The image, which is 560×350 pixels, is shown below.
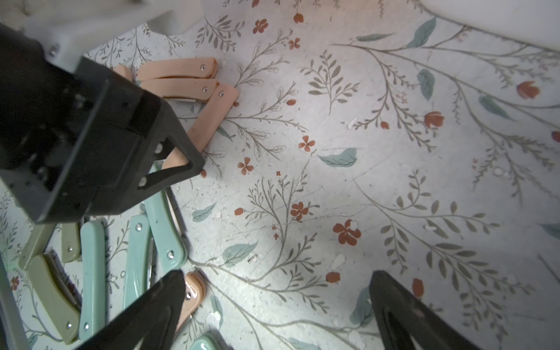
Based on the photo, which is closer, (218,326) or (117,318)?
(117,318)

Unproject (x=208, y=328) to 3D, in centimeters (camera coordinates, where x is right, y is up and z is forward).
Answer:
(-5.3, -11.3, 15.1)

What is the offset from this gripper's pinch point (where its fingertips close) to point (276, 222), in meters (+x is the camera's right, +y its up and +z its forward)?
(-0.001, 0.014, 0.059)

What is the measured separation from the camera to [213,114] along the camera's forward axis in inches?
7.43

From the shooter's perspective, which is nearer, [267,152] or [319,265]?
[319,265]

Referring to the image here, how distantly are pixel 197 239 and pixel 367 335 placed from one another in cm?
14.0

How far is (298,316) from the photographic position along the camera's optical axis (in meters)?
0.135

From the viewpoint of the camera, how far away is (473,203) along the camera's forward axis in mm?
121

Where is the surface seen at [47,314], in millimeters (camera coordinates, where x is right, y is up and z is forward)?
(-218, -127, 186)

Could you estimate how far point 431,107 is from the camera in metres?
0.140

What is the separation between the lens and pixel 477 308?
0.362ft

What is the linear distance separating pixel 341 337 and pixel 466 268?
0.277 feet

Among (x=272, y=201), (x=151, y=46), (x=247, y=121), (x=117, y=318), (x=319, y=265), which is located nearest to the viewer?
(x=117, y=318)

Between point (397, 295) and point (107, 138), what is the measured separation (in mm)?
143

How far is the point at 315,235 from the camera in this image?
0.144 m

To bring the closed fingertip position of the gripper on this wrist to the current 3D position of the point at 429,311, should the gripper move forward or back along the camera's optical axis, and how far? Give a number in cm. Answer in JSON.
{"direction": "back", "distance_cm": 2.7}

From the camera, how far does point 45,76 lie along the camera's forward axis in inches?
3.13

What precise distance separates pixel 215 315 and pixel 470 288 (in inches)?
6.65

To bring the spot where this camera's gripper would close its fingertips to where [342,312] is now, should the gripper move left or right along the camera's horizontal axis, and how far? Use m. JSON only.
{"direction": "right", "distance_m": 0.042}

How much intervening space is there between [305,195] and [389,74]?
0.110 meters

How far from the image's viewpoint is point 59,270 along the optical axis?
0.208m

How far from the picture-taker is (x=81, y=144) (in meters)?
0.086

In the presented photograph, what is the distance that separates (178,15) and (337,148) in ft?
0.437

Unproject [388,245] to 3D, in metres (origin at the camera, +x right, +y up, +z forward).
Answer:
(0.074, -0.045, 0.129)

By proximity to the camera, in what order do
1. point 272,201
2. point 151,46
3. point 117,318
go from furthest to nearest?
point 151,46 → point 272,201 → point 117,318

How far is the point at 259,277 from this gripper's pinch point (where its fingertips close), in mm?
60

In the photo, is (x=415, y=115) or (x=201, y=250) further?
(x=201, y=250)
